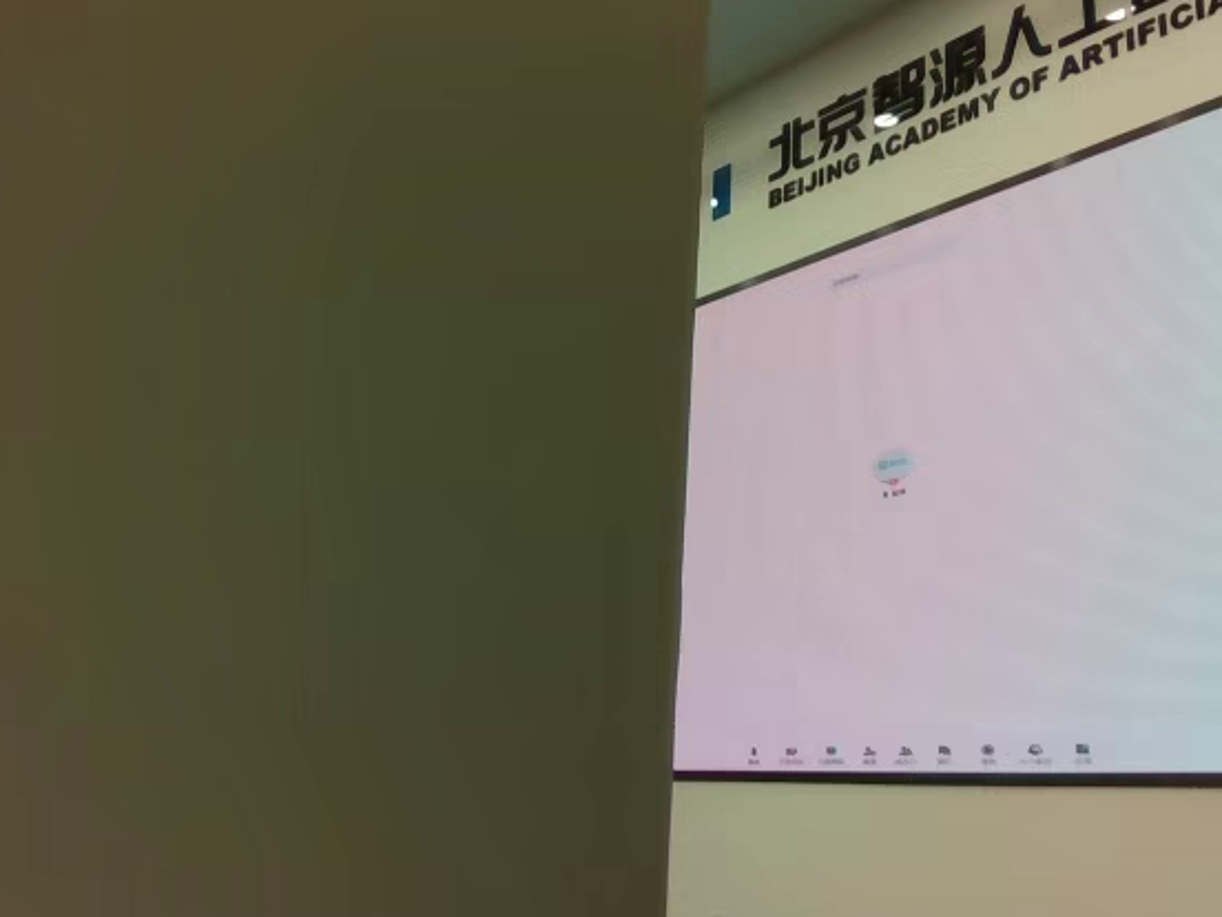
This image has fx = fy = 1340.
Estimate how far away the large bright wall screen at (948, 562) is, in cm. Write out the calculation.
True size ≈ 195.4 cm
Edges: (948, 213), (948, 774)
Size in the image = 774 − 213 = 561 px
Distance from the camera = focal length × true size / size in the image = 1340 × 195.4 / 561 = 466.7 cm
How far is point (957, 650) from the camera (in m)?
4.601
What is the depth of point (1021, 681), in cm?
446.6
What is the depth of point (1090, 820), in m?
4.495
